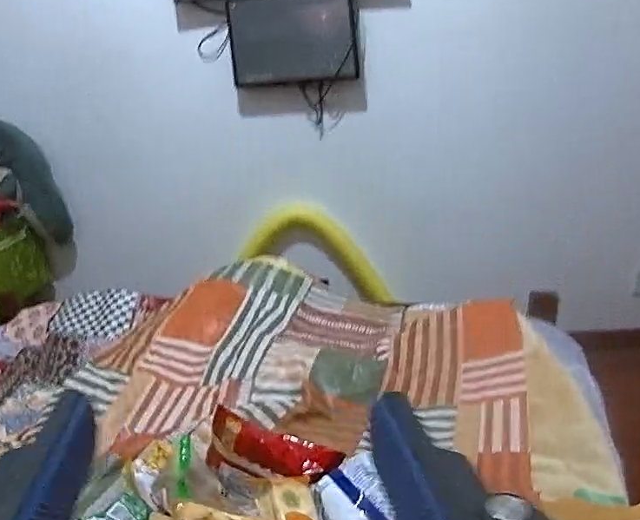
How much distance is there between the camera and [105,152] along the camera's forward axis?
1.781m

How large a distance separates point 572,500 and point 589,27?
1.541 metres

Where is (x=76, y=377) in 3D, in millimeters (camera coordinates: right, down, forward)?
(-390, 192, 793)

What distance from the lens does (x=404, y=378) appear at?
806mm

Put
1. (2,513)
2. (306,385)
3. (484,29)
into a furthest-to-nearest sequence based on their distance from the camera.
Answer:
(484,29), (306,385), (2,513)

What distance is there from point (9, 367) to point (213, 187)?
94.8 cm

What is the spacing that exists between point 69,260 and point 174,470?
5.857 feet

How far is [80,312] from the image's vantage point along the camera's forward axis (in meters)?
1.222

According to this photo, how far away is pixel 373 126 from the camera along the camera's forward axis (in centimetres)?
166.6

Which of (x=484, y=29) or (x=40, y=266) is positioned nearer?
(x=484, y=29)

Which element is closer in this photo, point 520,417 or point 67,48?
point 520,417

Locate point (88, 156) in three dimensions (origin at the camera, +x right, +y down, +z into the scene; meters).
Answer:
(-0.828, -0.382, 1.792)

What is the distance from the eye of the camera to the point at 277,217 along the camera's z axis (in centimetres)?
177.6

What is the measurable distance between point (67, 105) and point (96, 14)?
0.355 metres

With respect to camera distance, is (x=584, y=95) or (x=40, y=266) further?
(x=40, y=266)

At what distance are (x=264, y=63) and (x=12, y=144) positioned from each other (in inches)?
37.36

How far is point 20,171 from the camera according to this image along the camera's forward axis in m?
1.690

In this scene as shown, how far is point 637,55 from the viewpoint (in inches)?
57.82

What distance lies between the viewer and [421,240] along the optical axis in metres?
1.769

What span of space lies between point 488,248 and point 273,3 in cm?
104.0

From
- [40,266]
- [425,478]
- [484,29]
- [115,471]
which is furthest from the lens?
[40,266]

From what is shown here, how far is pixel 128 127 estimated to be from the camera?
1.746 metres

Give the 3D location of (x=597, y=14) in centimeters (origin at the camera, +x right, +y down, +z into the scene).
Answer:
(93.4, -78.3, 144.8)
